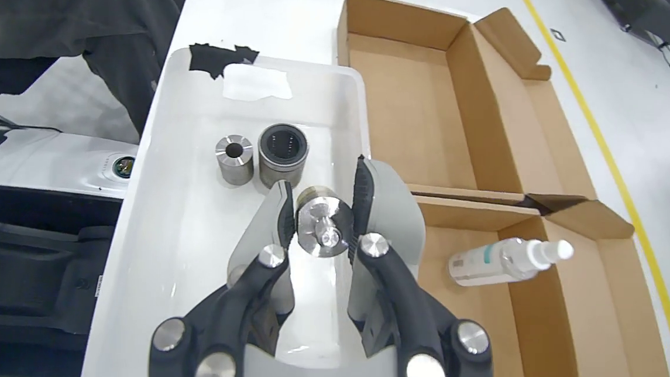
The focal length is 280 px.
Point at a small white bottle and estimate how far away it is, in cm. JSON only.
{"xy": [513, 259], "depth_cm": 24.8}
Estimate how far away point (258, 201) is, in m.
0.330
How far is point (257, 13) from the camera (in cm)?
45.5
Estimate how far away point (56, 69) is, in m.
0.942
